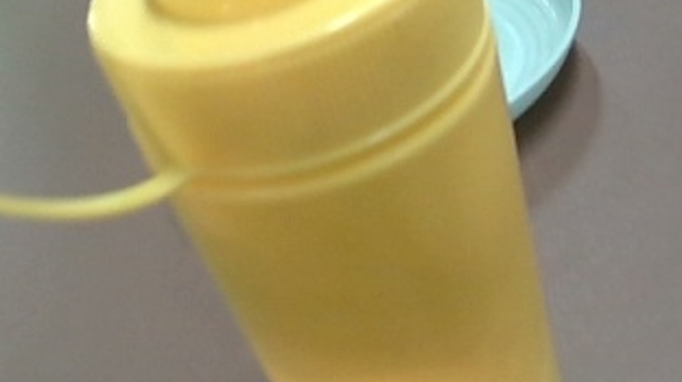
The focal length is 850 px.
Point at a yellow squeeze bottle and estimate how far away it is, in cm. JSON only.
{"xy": [291, 31], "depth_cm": 11.0}
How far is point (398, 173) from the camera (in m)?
0.12
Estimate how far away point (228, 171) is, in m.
0.12
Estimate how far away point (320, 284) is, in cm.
13.4
